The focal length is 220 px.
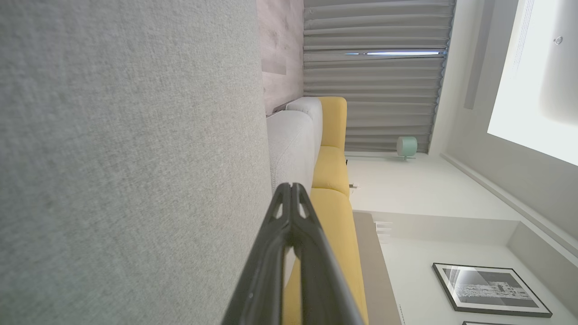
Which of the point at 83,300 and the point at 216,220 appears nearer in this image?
the point at 83,300

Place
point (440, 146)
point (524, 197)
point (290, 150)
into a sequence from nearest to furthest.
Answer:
1. point (290, 150)
2. point (524, 197)
3. point (440, 146)

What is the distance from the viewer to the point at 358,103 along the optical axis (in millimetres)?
3411

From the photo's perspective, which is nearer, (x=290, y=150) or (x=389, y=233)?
(x=290, y=150)

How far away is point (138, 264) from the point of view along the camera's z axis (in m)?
0.13

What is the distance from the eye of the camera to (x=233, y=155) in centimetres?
23.9

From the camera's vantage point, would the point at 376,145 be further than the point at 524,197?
Yes

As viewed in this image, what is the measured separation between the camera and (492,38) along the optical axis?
2496mm

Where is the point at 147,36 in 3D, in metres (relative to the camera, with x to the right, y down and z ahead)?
(-0.083, -0.081, 0.127)

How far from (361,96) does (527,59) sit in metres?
1.84

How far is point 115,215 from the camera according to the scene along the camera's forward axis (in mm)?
113

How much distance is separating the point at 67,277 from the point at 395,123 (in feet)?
12.63

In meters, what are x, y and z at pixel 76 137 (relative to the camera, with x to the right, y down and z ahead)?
(-0.094, -0.015, 0.093)

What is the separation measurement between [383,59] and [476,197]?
86.15 inches

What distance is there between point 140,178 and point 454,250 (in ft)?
7.86

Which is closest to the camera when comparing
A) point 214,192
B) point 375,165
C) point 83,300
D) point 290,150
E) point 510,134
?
point 83,300

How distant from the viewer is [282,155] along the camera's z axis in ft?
2.29

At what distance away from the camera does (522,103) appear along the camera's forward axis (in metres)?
2.05

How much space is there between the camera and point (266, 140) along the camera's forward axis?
1.253ft

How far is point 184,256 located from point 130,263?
0.05m

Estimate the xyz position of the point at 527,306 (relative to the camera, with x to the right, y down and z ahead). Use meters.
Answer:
(1.568, 0.887, 1.331)

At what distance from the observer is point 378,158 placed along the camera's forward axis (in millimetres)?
3317

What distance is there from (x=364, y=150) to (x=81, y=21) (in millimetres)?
3819
